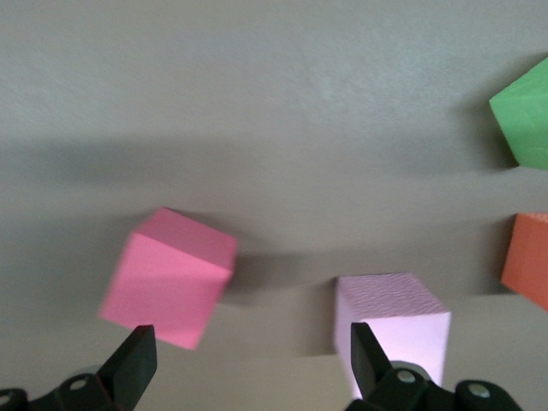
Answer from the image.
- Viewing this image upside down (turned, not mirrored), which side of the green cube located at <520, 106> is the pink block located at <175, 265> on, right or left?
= right
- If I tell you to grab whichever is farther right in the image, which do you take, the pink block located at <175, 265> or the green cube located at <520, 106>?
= the green cube
